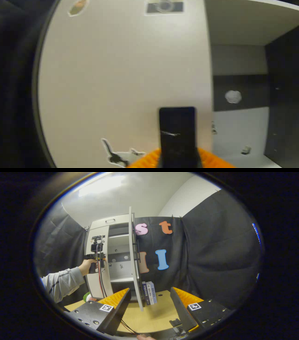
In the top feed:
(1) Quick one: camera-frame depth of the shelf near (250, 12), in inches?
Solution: about 8.2 in
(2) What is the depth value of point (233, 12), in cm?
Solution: about 22.7 cm
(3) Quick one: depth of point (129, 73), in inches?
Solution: about 6.1 in
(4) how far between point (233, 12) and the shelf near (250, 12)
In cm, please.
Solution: about 3.7 cm
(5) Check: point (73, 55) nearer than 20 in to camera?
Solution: yes
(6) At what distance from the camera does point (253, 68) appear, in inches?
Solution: about 13.9 in
